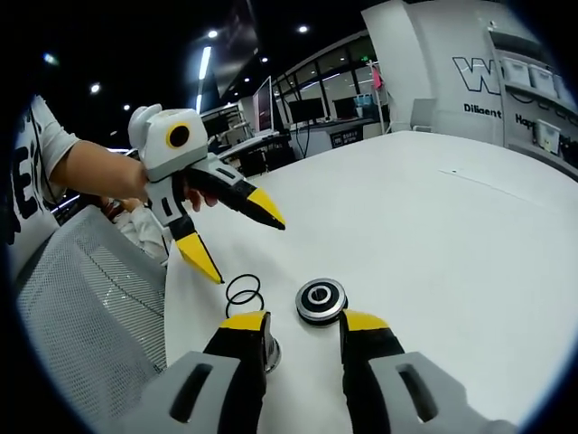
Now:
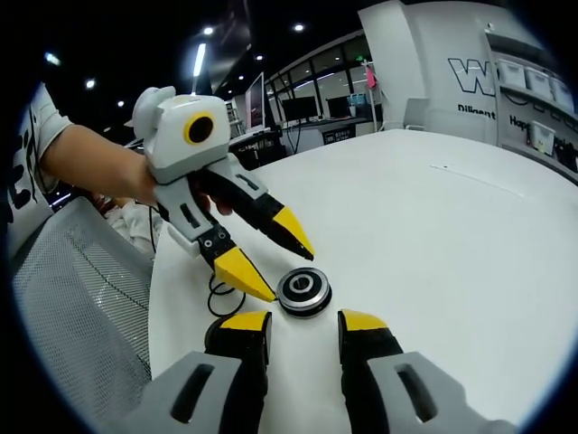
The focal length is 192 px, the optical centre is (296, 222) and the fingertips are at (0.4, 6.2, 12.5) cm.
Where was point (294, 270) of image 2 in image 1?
[312, 281]
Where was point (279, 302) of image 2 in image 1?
[298, 312]
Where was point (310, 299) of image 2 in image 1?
[327, 310]
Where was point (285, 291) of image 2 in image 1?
[304, 302]
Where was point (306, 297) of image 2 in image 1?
[324, 308]
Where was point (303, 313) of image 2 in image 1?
[320, 323]
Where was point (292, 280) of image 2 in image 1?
[310, 291]
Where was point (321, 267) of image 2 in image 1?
[336, 276]
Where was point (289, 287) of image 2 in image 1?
[307, 297]
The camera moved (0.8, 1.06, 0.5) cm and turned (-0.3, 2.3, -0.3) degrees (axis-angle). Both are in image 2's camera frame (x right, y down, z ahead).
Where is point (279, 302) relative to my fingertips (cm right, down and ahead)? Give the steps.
Same point in image 1: (298, 312)
Lens distortion: small
Corrected for the turn = (298, 312) rotated by (0.3, -2.3, 0.3) degrees = (290, 311)
Parallax in x = 290 - 279 = 11 px
Pixels from centre = 290 - 296 = -6 px
Depth = (focal length * move right - pixels from centre * move ahead) / parallax = (192 * 0.8 - (-6) * 0.5) / 11 = (153.6 - (-3)) / 11 = 156.6 / 11 = 14.2 cm
Right of the camera: about -1.4 cm
Down from the camera: about 6.4 cm
From the fingertips = (right, down, depth) - fingertips = (-1.4, 6.4, 14.2) - (0.4, 6.2, 12.5) = (-1.8, 0.2, 1.7) cm
Would closing now pinch that exact spot? no
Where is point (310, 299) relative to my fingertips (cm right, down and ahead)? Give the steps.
Same point in image 1: (327, 310)
Lens distortion: small
Corrected for the turn = (327, 310) rotated by (0.3, -2.3, 0.3) degrees = (319, 308)
Parallax in x = 319 - 310 = 9 px, too small to triangulate
Depth by eye: about 13.4 cm
Right of the camera: about 1.0 cm
Down from the camera: about 5.7 cm
From the fingertips = (right, down, depth) - fingertips = (1.0, 5.7, 13.4) - (0.4, 6.2, 12.5) = (0.6, -0.5, 0.9) cm
Would closing now pinch that exact spot? maybe
